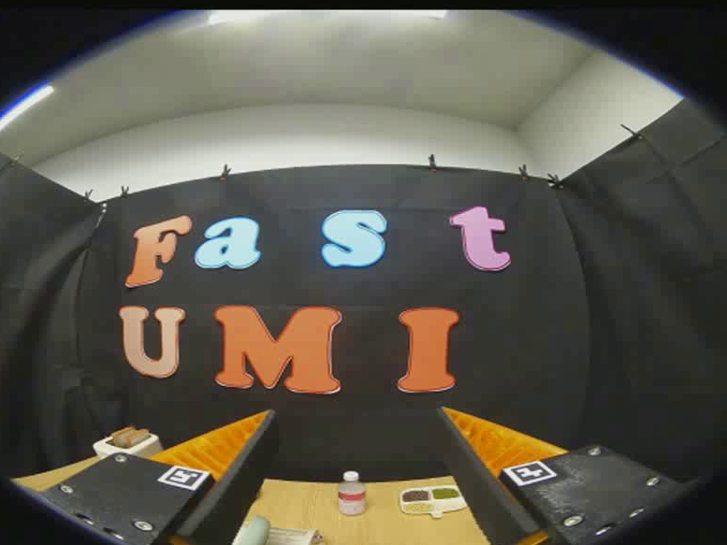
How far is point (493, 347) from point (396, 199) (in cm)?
64.5

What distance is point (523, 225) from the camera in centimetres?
100.9

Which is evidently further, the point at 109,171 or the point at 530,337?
the point at 109,171

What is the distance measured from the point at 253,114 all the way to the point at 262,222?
33.88 inches

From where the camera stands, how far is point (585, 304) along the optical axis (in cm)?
92.2

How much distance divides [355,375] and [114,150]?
1.94m

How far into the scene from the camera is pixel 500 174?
42.51 inches

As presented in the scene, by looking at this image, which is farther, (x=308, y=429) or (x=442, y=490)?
(x=308, y=429)

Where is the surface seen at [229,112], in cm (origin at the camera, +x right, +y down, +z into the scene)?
(-69.3, -102.3, 133.1)

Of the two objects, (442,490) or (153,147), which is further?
(153,147)

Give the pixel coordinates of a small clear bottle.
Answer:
[351,494]

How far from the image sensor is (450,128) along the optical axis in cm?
138.5

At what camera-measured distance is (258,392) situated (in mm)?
838

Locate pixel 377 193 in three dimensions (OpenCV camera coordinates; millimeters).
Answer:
(51, -320, 1040)

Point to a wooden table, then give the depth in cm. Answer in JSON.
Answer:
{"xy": [301, 507], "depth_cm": 53.2}

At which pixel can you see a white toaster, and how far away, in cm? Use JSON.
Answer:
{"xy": [128, 441], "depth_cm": 56.5}

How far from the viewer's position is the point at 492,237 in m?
0.99

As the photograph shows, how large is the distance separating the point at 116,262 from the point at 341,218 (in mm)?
964

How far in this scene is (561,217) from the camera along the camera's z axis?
1024 millimetres

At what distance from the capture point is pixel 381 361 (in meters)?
0.87

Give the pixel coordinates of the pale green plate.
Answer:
(250, 539)
